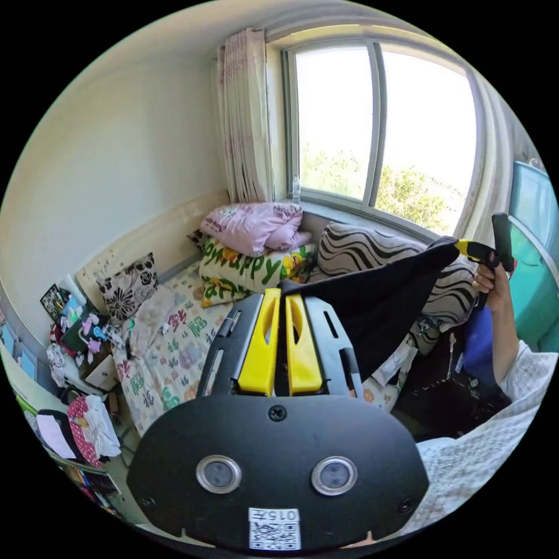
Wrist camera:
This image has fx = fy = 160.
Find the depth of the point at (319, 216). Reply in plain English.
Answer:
Somewhere near 0.955 m.
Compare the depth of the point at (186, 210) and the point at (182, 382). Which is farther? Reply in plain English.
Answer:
The point at (186, 210) lies farther out.
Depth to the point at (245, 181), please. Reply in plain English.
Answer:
It's roughly 1.107 m from the lens.
